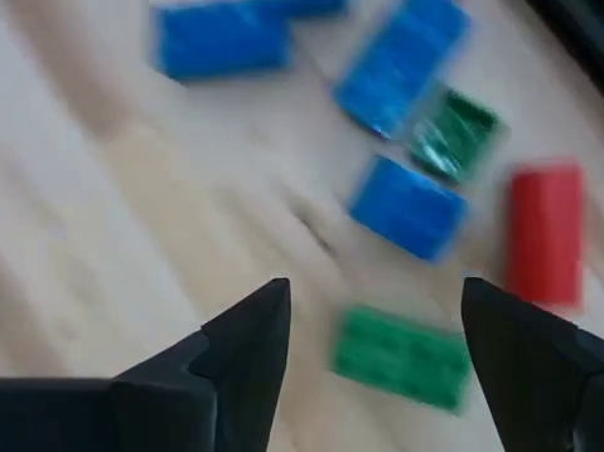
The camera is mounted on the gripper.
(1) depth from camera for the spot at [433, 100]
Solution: 0.173 m
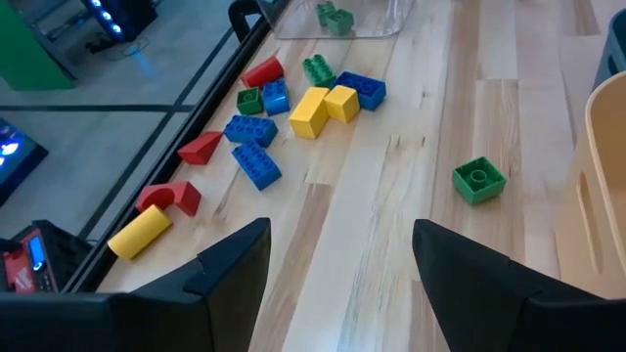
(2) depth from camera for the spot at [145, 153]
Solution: 1.916 m
